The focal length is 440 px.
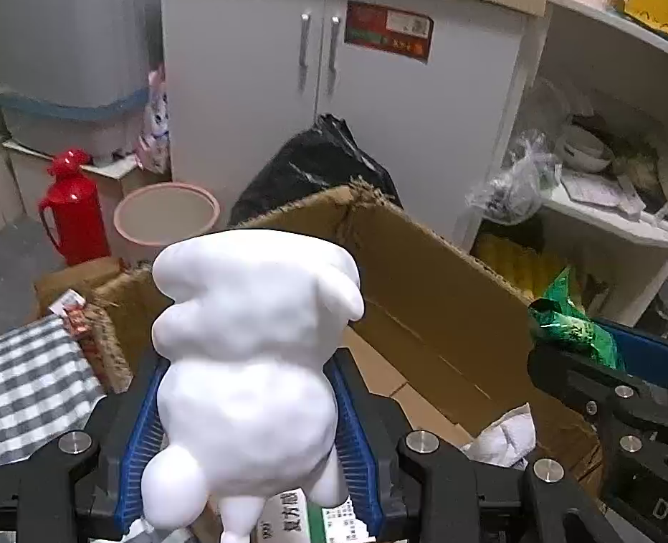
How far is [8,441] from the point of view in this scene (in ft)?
0.754

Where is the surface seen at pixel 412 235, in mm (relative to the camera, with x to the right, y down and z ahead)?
(59, -26, 327)

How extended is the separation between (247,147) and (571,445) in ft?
2.644

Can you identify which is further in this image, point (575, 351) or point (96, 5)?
point (96, 5)

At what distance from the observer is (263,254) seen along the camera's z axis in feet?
0.279

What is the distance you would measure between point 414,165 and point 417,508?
769mm

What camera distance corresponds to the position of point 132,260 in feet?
2.774

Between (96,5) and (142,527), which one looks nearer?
(142,527)

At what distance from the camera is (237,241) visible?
0.282 ft

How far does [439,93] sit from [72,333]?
65.2 cm

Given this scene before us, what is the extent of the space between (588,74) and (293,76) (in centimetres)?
73.9

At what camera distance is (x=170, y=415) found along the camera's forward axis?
0.082 metres

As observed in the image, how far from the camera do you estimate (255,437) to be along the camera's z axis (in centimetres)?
7.9

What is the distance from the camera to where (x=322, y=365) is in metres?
0.095

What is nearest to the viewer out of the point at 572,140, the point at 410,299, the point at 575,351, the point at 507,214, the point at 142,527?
the point at 575,351

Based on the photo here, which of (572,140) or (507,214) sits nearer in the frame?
(507,214)

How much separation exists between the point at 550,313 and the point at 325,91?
0.702 meters

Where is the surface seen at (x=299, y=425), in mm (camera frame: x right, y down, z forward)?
(-6, 30, 84)

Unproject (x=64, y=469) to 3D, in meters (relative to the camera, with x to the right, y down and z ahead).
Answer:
(-0.045, 0.036, 0.062)

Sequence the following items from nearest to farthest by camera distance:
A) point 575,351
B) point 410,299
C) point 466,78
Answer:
point 575,351, point 410,299, point 466,78

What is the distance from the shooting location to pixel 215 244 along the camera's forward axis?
0.281 ft

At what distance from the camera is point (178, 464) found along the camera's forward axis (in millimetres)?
77

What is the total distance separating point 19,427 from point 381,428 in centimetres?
28.5
